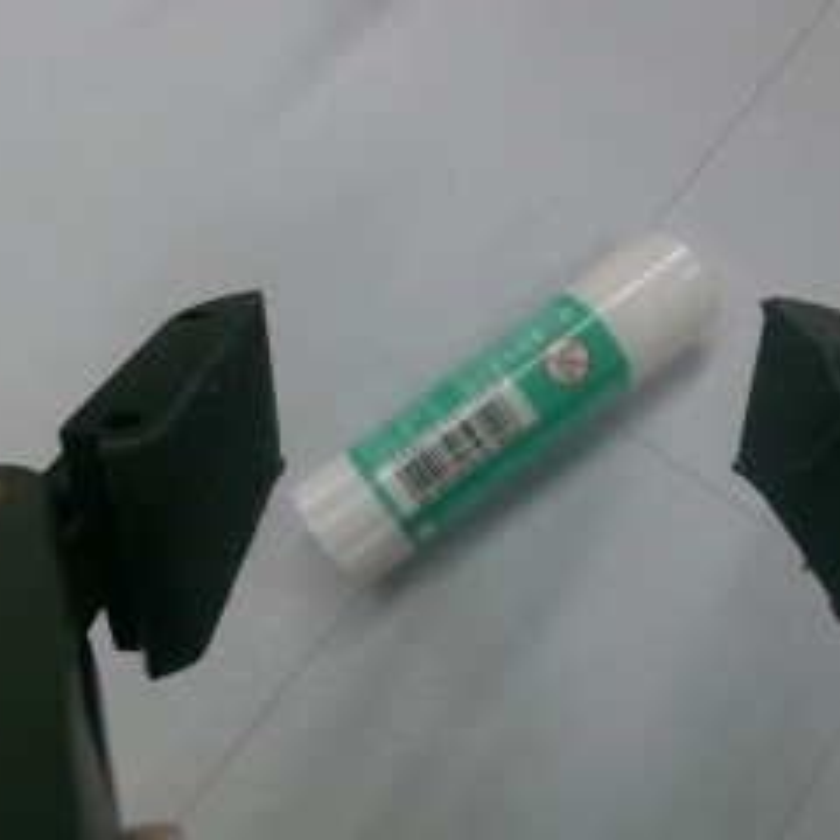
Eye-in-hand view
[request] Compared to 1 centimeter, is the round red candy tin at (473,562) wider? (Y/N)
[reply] I can't answer that: there isn't a round red candy tin in the photo.
